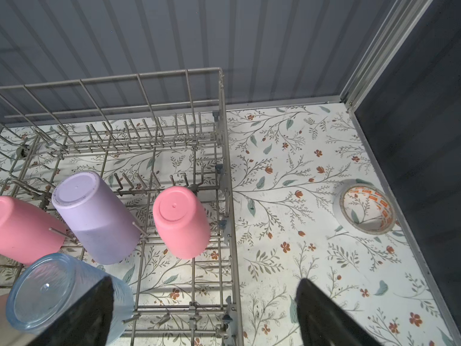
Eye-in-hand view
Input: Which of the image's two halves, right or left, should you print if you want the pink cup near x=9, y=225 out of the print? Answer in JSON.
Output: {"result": "right"}
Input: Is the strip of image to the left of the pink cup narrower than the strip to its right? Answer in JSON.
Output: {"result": "yes"}
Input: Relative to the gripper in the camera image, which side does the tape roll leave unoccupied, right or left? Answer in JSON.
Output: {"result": "left"}
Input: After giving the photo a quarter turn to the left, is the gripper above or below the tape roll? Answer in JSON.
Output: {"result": "below"}
